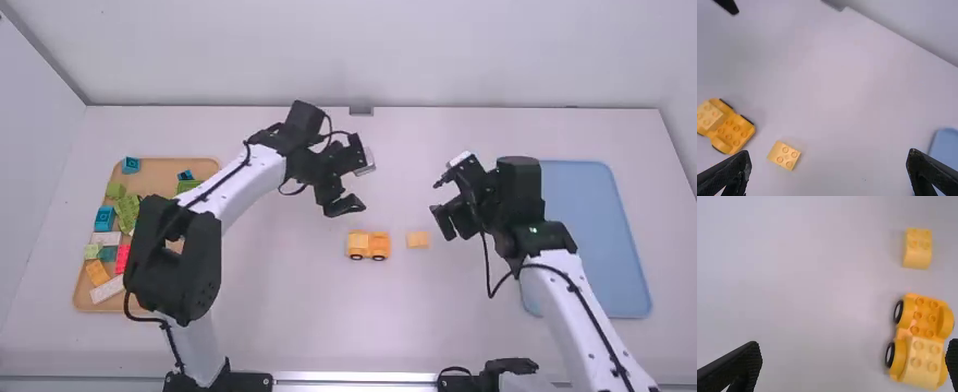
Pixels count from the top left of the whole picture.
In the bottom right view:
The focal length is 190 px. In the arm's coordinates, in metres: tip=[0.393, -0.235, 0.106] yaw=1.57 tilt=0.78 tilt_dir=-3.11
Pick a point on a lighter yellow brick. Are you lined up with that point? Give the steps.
Lighter yellow brick: pixel (922, 360)
Spot straight below the gripper: (857, 347)
Error right in the image ~ 0.063 m
Error up in the image ~ -0.012 m
Image right, in the arm's axes = (cos(yaw), sin(yaw)) = (cos(1.57), sin(1.57)) = (0.001, 1.000)
Image up, in the arm's axes = (-sin(yaw), cos(yaw)) = (-1.000, 0.001)
Move = error right * image right + error up * image up = 0.063 * (0.001, 1.000) + (-0.012) * (-1.000, 0.001) = (0.012, 0.063) m
New position = tip + move = (0.393, -0.235) + (0.012, 0.063) = (0.405, -0.172) m
Length of the move = sqrt(0.012**2 + 0.063**2) = 0.064 m
Lined up (within 0.02 m)? 0.064 >= 0.02, so no
